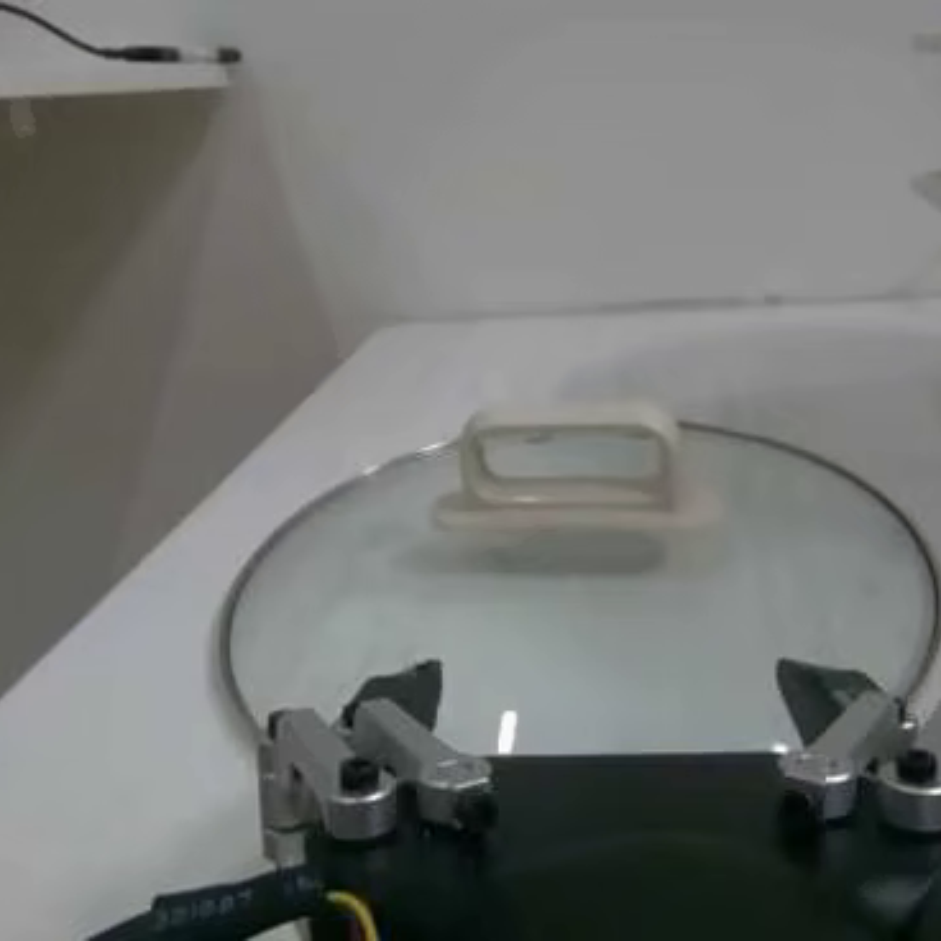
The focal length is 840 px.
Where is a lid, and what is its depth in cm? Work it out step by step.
Location: (602, 553)
Opposite edges: (239, 579), (939, 579)
Span in pixels = 939 - 239 = 700 px
True span: about 28.5 cm
Distance = focal length * true span / span in pixels = 840 * 28.5 / 700 = 34.2 cm
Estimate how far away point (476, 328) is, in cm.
67.9
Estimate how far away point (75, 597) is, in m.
0.871
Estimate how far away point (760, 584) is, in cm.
32.7
